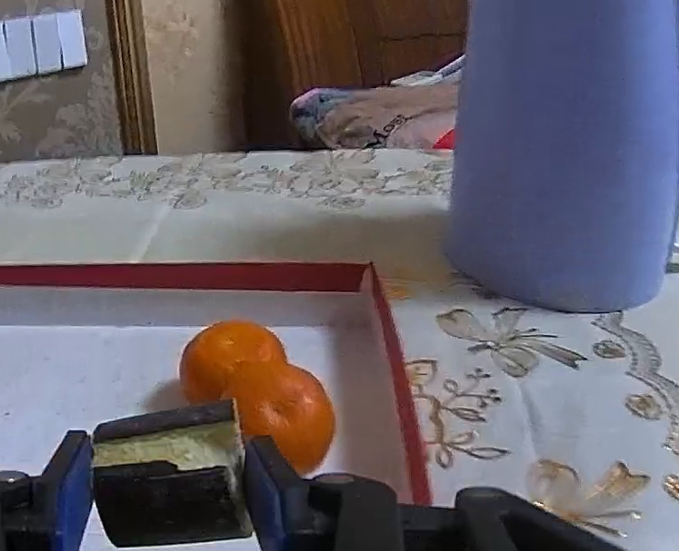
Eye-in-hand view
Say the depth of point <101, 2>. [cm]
97.3 centimeters
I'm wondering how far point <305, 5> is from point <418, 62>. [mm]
346 millimeters
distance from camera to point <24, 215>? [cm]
48.2 centimeters
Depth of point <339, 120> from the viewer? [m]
1.110 meters
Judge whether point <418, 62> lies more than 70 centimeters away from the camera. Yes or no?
Yes
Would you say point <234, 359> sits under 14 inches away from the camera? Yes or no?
Yes
